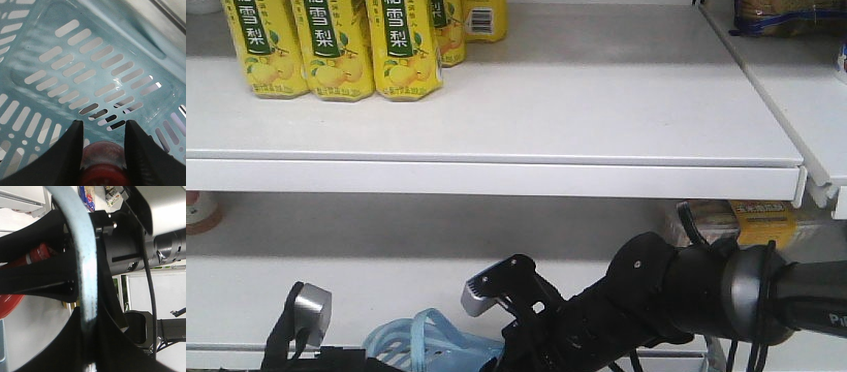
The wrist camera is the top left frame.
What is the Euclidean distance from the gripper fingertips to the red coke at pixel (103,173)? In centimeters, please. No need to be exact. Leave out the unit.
3
